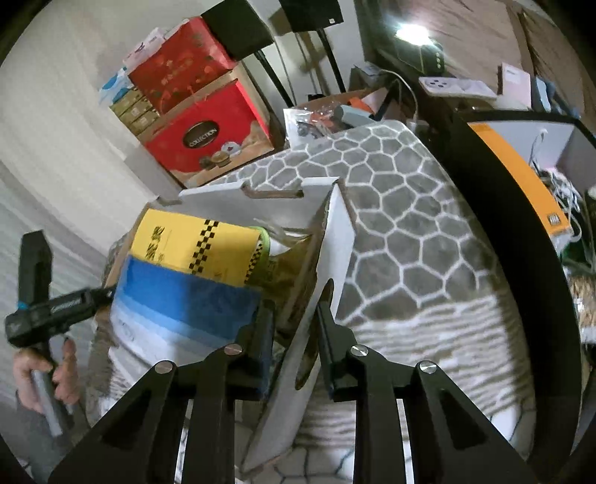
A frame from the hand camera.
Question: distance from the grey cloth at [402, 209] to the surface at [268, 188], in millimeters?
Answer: 151 millimeters

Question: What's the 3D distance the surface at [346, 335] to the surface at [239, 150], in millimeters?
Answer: 648 millimeters

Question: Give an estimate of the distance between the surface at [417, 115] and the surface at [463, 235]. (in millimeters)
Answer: 400 millimeters

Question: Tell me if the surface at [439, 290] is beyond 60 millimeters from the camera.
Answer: Yes

